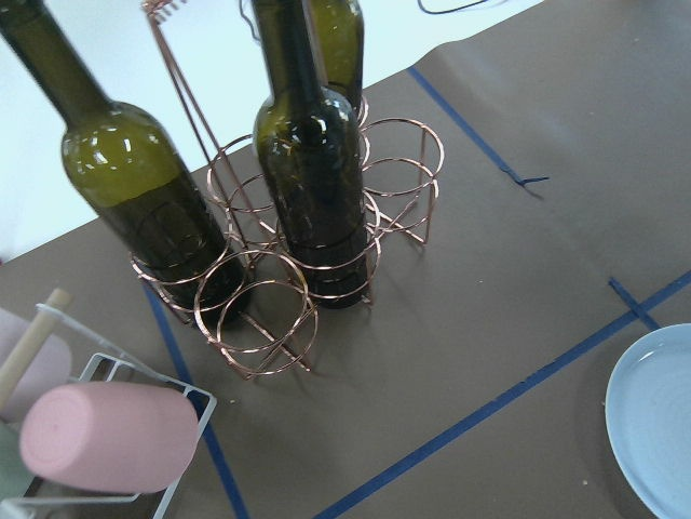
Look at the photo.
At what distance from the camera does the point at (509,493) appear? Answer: 41.2 cm
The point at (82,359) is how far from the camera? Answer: 49.1 cm
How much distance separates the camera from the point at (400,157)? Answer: 57.9 cm
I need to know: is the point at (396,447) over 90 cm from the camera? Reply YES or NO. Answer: NO
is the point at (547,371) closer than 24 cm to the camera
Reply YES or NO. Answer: NO
